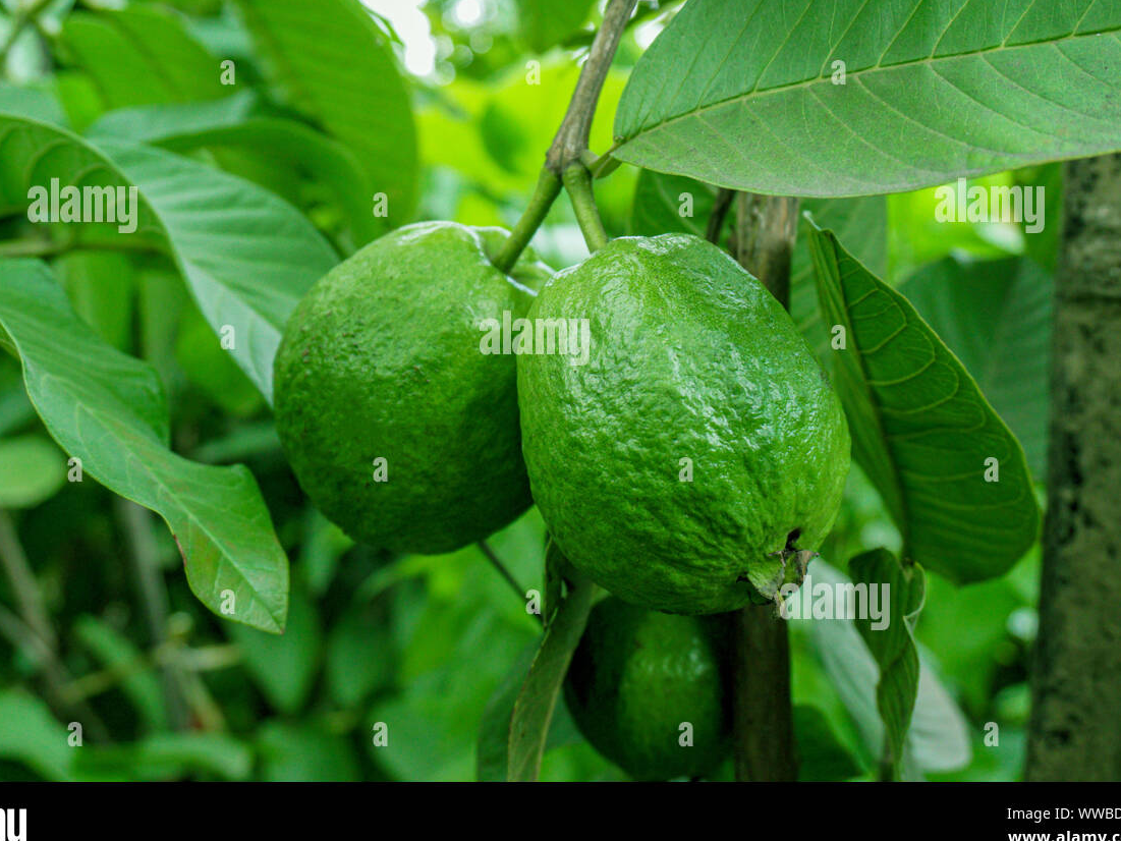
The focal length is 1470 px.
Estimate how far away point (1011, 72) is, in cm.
30.6
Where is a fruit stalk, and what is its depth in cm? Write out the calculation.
Pixel: (528, 220)
Opposite edges: (500, 270), (556, 173)
Span in the image = √((556 - 500)² + (270 - 173)²) = 112 px
True span ≈ 2.5 cm
Depth = focal length · true span / span in the image = 1470 · 2.5 / 112 = 32.8 cm
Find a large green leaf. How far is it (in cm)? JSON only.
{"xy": [175, 204], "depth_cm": 42.2}
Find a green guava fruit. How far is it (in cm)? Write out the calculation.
Pixel: (679, 428)
Opposite edges: (608, 245), (745, 603)
Span in the image = √((745 - 608)² + (603 - 245)²) = 383 px
True span ≈ 7.8 cm
Depth = focal length · true span / span in the image = 1470 · 7.8 / 383 = 29.9 cm
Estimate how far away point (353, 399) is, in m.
0.33
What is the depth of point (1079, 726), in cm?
42.4
